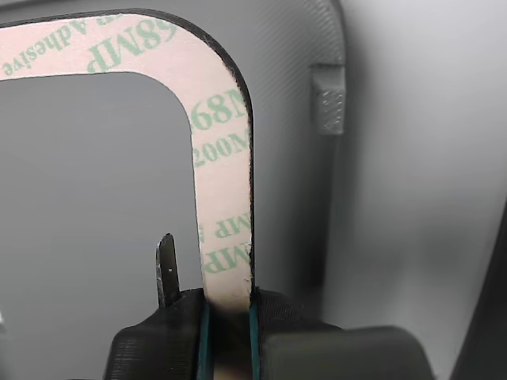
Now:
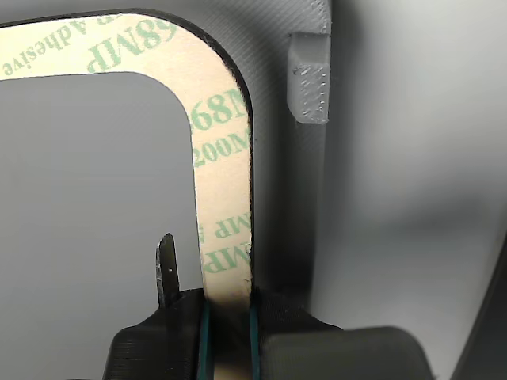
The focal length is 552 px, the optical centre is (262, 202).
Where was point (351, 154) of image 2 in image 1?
[358, 170]
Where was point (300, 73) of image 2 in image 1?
[322, 94]
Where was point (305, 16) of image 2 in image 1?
[324, 50]
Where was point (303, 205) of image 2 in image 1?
[320, 206]
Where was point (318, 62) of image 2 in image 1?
[336, 85]
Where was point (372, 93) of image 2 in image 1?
[377, 116]
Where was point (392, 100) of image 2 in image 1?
[394, 122]
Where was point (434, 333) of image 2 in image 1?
[433, 334]
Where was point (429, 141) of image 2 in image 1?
[426, 158]
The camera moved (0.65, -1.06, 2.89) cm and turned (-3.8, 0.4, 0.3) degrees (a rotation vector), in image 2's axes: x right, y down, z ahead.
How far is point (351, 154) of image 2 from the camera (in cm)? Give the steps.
Same point in image 1: (358, 170)
Lens distortion: small
Without the rotation = (358, 170) rotated by (3.8, -0.4, -0.3) degrees = (354, 133)
Disparity in y = 133 - 154 = -21 px
Pixels from centre = 133 - 202 = -69 px
Depth = (focal length · move down - pixels from centre · move ahead) / disparity = (552 · (-1.06) - (-69) · 2.89) / (-21) = (-585.12 - (-199.41)) / (-21) = -385.71 / (-21) = 18.4 cm
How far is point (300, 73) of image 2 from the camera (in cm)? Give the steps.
Same point in image 1: (322, 94)
Lens distortion: small
Without the rotation = (322, 94) rotated by (3.8, -0.4, -0.3) degrees = (318, 55)
Disparity in x = 318 - 300 = 18 px
Pixels from centre = 318 - 262 = 56 px
Depth = (focal length · move right - pixels from centre · move ahead) / disparity = (552 · 0.65 - 56 · 2.89) / 18 = (358.8 - 161.84) / 18 = 196.96 / 18 = 10.9 cm
